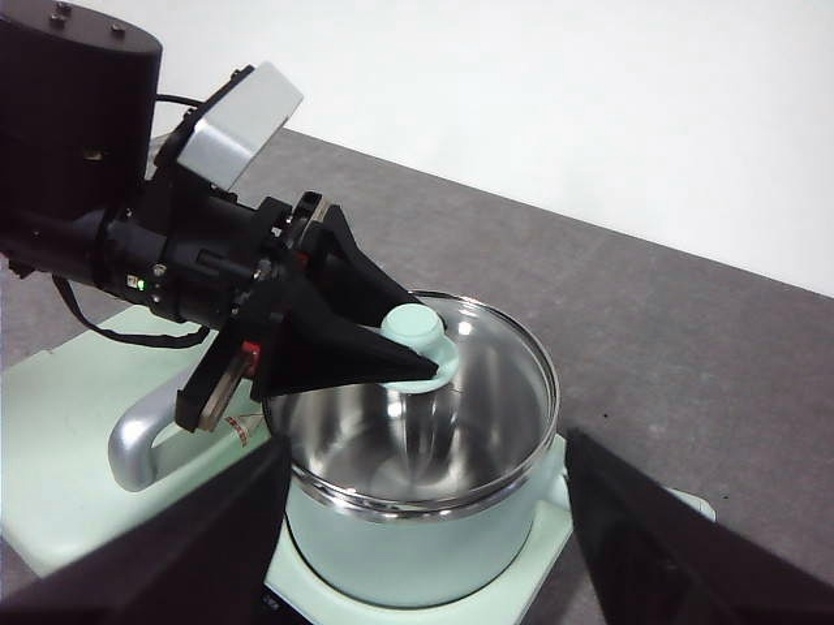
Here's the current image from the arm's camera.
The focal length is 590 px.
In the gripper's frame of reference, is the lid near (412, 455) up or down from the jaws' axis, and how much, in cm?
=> down: 14 centimeters
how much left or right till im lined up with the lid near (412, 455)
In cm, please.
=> 1 centimeter left
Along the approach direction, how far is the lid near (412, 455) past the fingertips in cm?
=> 20 centimeters
